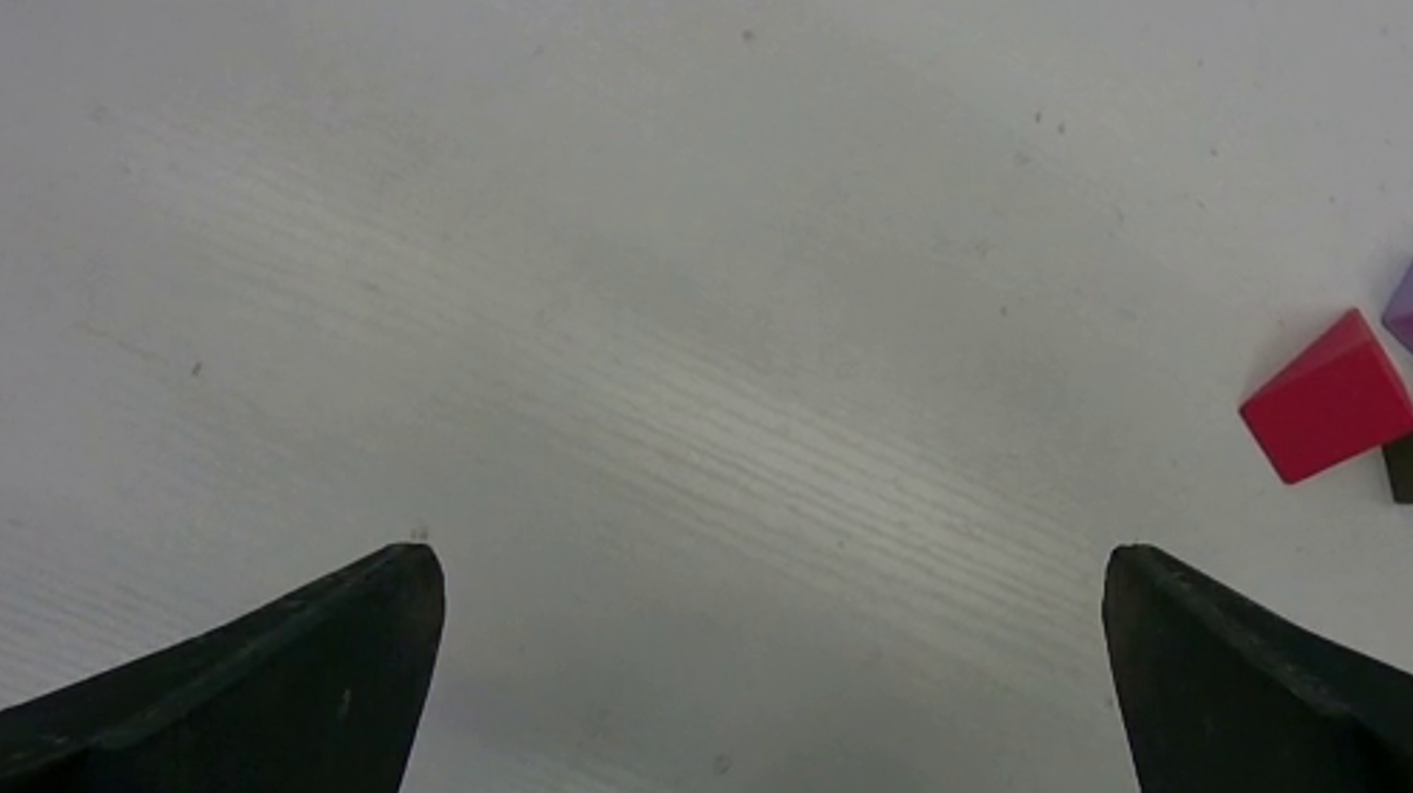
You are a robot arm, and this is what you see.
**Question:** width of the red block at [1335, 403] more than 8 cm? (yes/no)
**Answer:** no

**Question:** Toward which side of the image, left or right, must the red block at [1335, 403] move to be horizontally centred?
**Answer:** left

